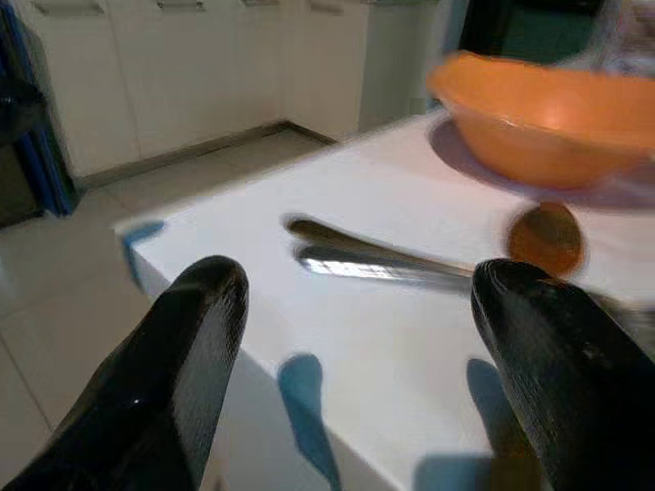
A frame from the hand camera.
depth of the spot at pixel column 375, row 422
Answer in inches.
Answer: It's roughly 5.4 inches from the lens.
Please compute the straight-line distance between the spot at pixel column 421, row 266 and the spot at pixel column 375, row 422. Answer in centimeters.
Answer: Around 8.6 centimeters.
